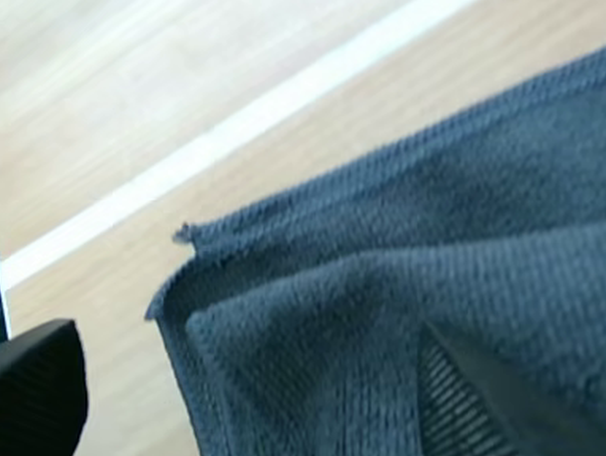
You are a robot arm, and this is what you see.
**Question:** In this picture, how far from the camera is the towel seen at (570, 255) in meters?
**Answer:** Roughly 0.133m.

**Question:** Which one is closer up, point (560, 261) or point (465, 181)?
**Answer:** Point (560, 261) is the nearer one.

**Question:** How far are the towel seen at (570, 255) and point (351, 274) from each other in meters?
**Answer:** Roughly 0.049m in a straight line.

